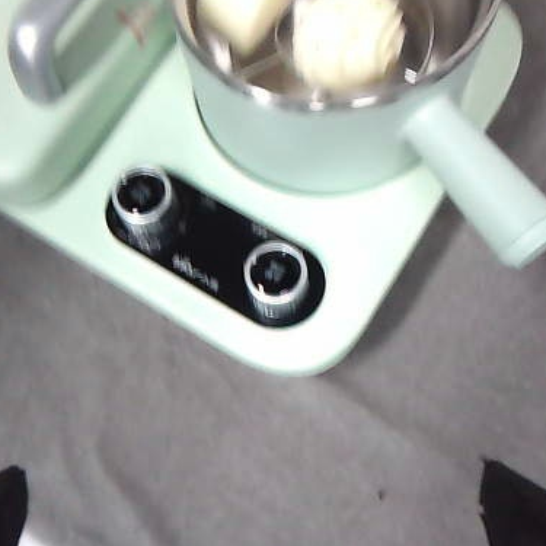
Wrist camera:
Sighting down the gripper, is the smooth cream bun located at (242, 8) within 50 millimetres of that line? Write 1 for yes and 0 for no.

0

Sighting down the gripper, is the white ridged bun located at (350, 31) within 50 millimetres of that line? Write 1 for yes and 0 for no.

0

Sighting down the gripper, is the steamer within 29 millimetres of that line? Write 1 for yes and 0 for no.

0

Estimate how much forward motion is left before the fingertips come level with the steamer. Report lengths in millimetres.

211 millimetres

would 470 millimetres of forward travel leave the gripper short of the smooth cream bun located at (242, 8)
Write 1 for yes and 0 for no.

0

